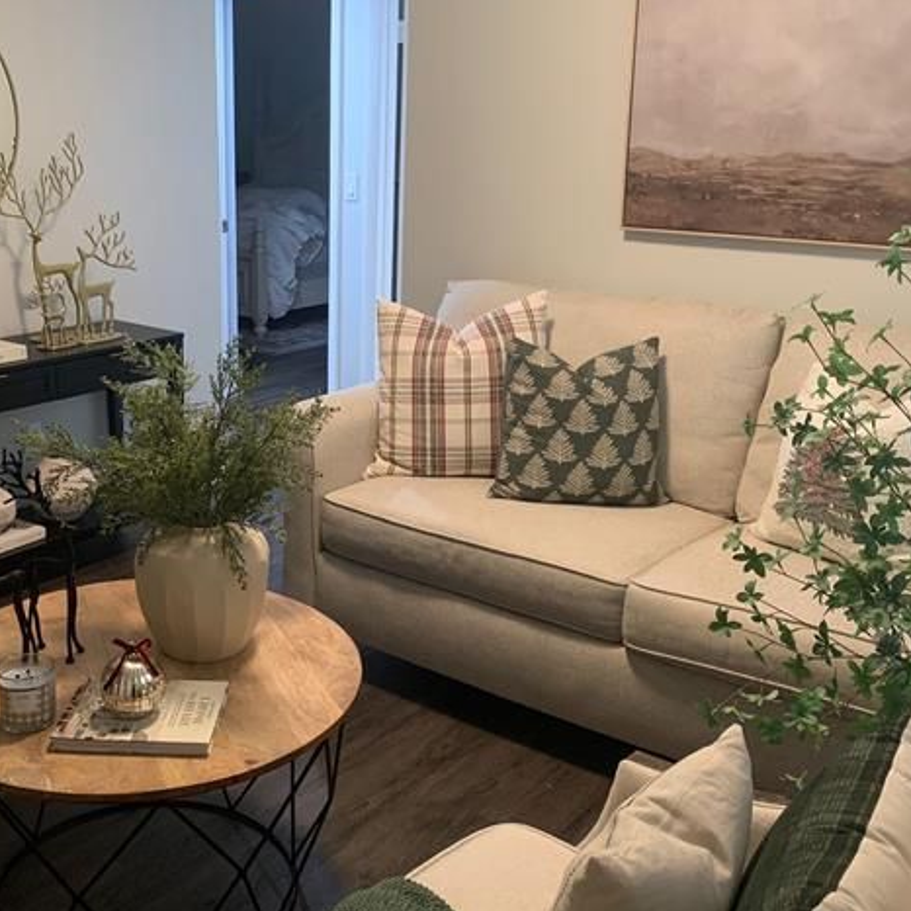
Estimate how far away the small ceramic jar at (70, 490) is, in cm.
344.7
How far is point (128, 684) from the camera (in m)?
1.899
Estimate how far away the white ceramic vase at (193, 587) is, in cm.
205.1
